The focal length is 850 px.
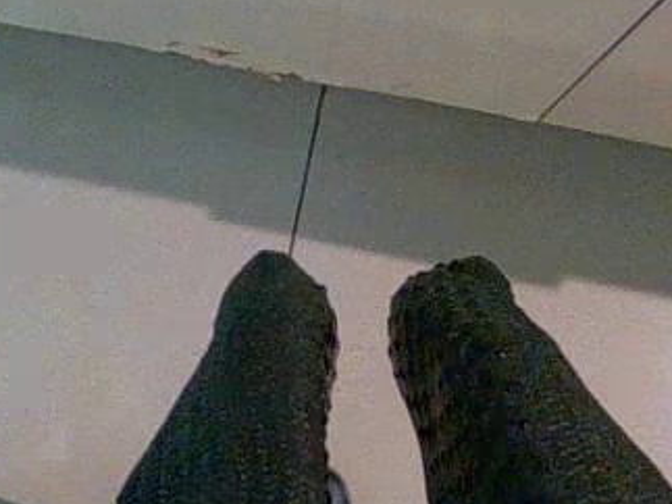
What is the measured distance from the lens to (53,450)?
63.8 centimetres

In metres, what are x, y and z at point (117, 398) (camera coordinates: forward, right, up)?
(0.644, -0.170, -0.113)

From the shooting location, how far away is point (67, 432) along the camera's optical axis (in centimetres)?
64.0

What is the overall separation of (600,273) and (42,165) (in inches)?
18.00

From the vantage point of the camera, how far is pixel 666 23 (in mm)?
428

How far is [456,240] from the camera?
66.7 cm

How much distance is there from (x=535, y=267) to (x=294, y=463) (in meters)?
0.63

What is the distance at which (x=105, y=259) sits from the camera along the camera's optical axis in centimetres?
65.7

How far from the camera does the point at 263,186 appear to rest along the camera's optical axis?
66.6 cm

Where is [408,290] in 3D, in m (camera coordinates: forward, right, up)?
(0.102, 0.009, -0.005)

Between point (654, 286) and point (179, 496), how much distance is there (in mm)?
672

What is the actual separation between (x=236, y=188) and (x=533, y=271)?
9.70 inches

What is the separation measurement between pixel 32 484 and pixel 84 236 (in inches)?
7.66

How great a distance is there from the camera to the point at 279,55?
0.56 m

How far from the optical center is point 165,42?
57.3cm

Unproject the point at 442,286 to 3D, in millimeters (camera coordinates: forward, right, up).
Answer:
(93, 12, -4)

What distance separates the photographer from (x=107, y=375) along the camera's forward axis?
0.65m
